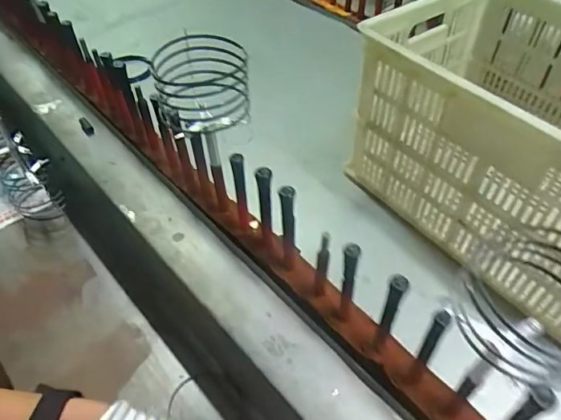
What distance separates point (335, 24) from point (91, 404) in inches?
49.07

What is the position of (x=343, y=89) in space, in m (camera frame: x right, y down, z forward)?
(0.217, -0.413, 1.572)

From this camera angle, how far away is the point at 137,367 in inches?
31.11

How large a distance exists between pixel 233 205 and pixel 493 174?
1.253 feet

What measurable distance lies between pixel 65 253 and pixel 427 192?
0.721m

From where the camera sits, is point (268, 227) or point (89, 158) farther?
point (89, 158)

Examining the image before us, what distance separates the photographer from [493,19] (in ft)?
2.692

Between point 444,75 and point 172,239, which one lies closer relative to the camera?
point 444,75

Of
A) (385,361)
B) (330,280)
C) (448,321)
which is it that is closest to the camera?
(448,321)

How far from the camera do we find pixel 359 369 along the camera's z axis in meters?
0.573

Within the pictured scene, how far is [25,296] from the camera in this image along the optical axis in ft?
2.843

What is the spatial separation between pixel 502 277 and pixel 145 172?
611mm

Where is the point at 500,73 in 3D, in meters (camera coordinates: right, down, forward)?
(0.407, -0.253, 0.852)

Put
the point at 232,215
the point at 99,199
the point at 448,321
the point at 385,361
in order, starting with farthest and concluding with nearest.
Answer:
the point at 99,199
the point at 232,215
the point at 385,361
the point at 448,321

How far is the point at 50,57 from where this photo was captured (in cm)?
103.5

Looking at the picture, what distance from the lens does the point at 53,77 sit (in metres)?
1.040

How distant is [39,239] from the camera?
3.246 feet

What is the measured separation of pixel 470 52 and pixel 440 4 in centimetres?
16.1

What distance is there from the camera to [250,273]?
0.674 m

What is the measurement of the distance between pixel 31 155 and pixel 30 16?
30.9 cm

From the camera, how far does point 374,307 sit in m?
0.672

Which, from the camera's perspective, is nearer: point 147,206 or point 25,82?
point 147,206

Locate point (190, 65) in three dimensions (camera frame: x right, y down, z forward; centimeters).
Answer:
(-12.4, -20.0, 63.6)
